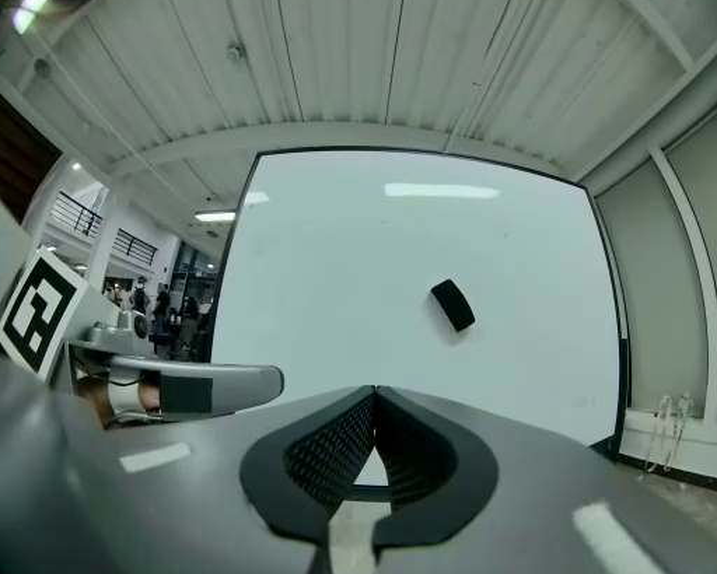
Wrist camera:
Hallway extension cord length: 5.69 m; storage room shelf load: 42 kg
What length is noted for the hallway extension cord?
5.69 m

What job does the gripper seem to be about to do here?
It seems to be about to reach for the dark object on the whiteboard, perhaps to wipe the board.

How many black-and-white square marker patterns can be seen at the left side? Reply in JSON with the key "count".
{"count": 1}

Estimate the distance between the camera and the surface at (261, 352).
~42.5 cm

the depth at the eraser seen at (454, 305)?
~40.1 cm

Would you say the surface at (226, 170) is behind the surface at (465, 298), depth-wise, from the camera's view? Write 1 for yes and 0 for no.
1

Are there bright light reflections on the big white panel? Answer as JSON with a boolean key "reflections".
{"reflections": true}

